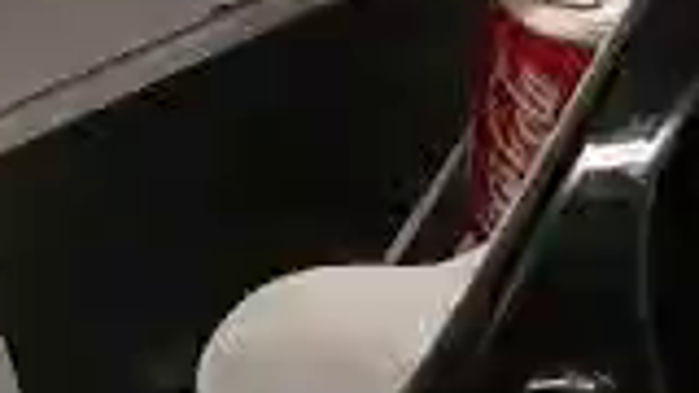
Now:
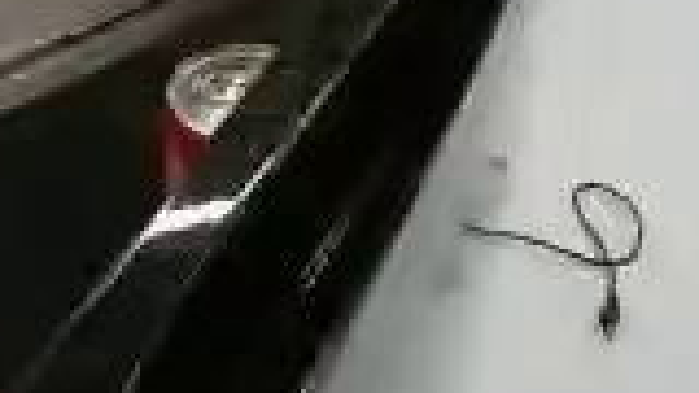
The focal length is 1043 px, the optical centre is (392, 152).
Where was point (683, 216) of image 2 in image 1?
out of view
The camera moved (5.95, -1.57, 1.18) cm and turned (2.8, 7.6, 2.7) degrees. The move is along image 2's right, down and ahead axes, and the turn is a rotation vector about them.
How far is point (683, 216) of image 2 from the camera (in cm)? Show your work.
Same point in image 1: out of view, so can't triangulate
Depth: about 144.4 cm
